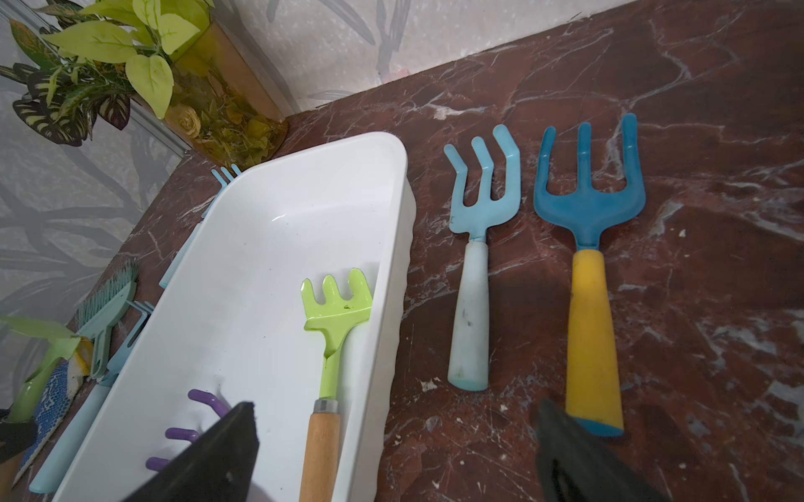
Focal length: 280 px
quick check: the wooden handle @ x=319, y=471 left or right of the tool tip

left

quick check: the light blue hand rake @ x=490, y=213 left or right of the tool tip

right

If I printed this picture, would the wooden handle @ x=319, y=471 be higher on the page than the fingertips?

no

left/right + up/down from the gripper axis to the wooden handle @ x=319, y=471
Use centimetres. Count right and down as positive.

[-5.0, 11.8]

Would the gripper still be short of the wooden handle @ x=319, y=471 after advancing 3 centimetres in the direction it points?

yes

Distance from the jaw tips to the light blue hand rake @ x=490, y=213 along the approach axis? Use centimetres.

17.0

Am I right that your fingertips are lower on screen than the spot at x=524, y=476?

no

